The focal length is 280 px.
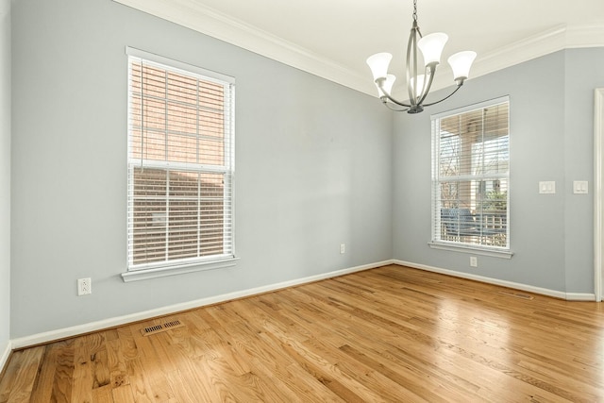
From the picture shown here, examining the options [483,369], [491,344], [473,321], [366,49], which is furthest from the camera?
[366,49]

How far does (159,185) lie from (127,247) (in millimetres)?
563

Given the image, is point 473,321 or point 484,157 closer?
point 473,321

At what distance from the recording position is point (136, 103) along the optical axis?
2336 mm

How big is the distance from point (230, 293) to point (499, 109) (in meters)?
3.75

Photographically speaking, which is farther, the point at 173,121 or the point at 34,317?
the point at 173,121

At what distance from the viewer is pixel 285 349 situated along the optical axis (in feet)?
6.29

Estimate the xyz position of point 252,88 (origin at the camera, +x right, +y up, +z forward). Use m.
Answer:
(-0.52, 1.19, 2.98)

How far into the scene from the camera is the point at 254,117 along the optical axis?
2.98 meters

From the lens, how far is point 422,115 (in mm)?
4152

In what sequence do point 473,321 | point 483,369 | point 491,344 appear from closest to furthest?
point 483,369 → point 491,344 → point 473,321

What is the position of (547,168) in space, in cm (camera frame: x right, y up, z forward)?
(264, 35, 305)

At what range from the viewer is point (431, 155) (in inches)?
160

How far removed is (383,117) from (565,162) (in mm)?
2277

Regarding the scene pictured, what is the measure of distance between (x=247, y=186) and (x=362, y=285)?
5.90ft

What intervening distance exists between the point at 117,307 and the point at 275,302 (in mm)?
1333

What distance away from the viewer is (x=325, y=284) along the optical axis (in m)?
3.44

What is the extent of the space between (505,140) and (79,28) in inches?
169

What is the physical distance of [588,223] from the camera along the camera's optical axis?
287 centimetres

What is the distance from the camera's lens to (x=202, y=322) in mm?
2350

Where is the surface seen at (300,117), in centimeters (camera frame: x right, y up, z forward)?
(-2, 100, 339)

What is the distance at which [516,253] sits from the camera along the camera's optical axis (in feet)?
10.7
